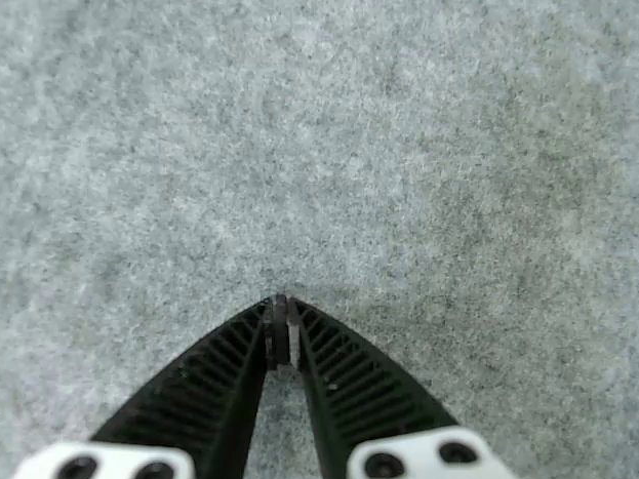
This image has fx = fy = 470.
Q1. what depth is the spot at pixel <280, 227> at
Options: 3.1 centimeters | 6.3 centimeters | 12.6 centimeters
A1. 12.6 centimeters

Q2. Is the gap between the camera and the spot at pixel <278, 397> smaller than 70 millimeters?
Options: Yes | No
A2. No

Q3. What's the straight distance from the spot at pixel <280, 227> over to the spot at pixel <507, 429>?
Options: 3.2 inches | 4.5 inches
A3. 3.2 inches

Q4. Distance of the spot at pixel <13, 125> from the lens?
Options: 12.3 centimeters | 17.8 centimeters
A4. 12.3 centimeters

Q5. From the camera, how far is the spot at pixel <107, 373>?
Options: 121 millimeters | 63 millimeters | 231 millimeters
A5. 121 millimeters

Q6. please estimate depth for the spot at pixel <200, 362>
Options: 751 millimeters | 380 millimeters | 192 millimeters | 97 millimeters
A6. 97 millimeters

